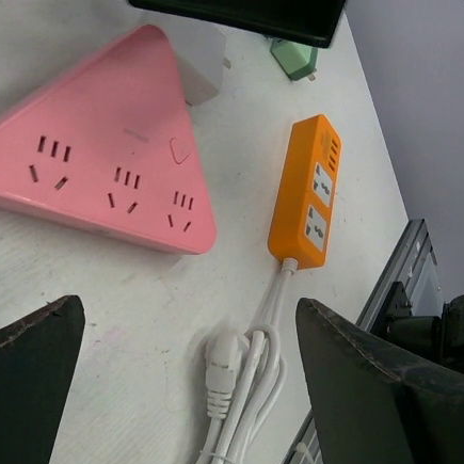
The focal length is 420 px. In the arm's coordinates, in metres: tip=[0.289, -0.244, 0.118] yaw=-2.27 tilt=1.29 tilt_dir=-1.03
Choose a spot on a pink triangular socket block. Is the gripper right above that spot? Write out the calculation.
Pink triangular socket block: pixel (94, 154)
Where the gripper would land: (48, 325)
Gap right in the picture ≈ -0.004 m
Gap up in the picture ≈ 0.081 m
Picture right, in the arm's axes = (cos(yaw), sin(yaw)) = (cos(-2.27), sin(-2.27)) = (-0.644, -0.765)
Picture up, in the arm's axes = (-sin(yaw), cos(yaw)) = (0.765, -0.644)
Move = gap right × picture right + gap up × picture up = -0.004 × (-0.644, -0.765) + 0.081 × (0.765, -0.644) = (0.065, -0.049) m
New position = tip + move = (0.289, -0.244) + (0.065, -0.049) = (0.354, -0.293) m
Length of the move = √(0.065² + (-0.049)²) = 0.081 m
Lined up (within 0.02 m)? 0.081 ≥ 0.02, so no
